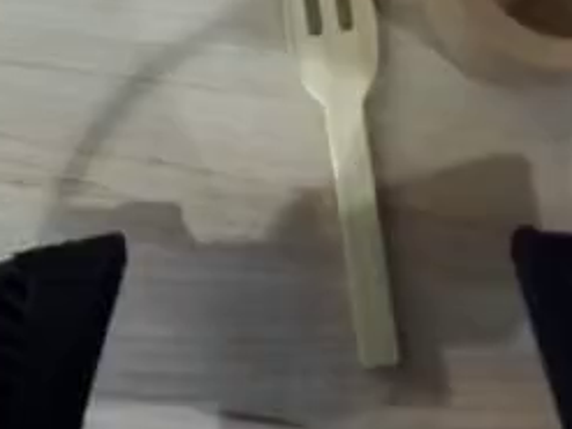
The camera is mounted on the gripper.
Question: How far back from the lens is pixel (33, 237)?
Answer: 25 cm

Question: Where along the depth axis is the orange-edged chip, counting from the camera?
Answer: not in frame

